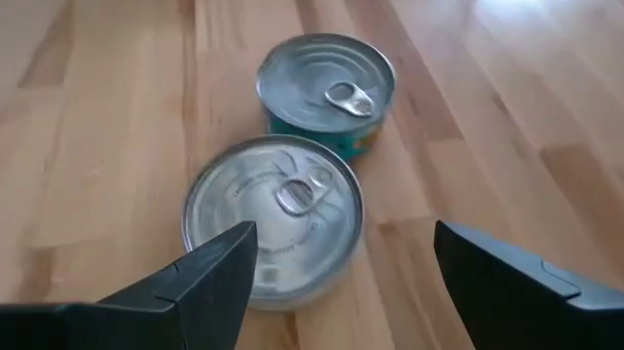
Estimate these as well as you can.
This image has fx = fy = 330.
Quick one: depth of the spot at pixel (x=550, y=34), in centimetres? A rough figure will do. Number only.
29
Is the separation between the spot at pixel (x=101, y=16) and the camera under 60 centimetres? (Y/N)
Y.
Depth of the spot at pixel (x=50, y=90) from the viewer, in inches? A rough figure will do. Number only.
9
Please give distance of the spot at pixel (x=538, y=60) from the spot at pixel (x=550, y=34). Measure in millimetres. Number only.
42
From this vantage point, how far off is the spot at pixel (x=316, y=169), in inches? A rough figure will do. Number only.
7
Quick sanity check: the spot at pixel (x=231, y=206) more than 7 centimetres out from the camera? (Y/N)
Y.
